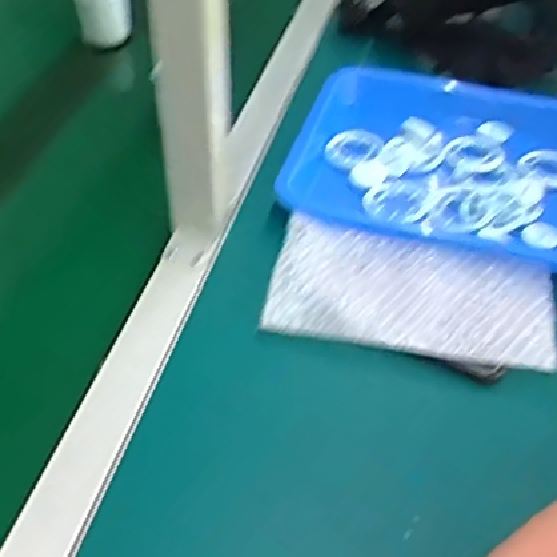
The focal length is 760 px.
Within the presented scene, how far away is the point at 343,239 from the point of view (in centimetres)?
62.2

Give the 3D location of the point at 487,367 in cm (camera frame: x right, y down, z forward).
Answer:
(15.3, 6.5, 55.0)

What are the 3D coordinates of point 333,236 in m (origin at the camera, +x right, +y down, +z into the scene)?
(0.045, -0.034, 0.622)

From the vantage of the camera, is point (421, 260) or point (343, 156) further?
point (343, 156)

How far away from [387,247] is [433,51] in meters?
0.392

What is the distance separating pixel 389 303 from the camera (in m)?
0.588

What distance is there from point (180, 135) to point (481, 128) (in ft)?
1.130

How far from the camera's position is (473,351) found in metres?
0.552

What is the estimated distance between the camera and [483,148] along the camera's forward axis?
0.762 metres

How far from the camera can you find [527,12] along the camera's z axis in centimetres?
89.0

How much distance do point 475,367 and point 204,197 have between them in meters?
0.251

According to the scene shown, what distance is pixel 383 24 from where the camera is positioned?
3.040ft

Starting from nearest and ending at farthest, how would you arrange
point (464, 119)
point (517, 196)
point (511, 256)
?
point (511, 256)
point (517, 196)
point (464, 119)

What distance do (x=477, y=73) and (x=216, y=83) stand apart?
1.477 ft

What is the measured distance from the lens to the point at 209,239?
0.634 meters

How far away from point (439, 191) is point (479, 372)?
0.217 metres

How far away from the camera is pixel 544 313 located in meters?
0.578

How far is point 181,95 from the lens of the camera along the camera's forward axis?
1.890ft

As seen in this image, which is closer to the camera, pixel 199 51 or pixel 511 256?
pixel 199 51

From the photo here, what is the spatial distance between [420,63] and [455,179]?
264 mm

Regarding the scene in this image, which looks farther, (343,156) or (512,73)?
(512,73)

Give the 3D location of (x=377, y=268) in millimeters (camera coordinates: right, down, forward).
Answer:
(80, -8, 609)

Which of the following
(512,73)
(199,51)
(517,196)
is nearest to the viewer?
(199,51)
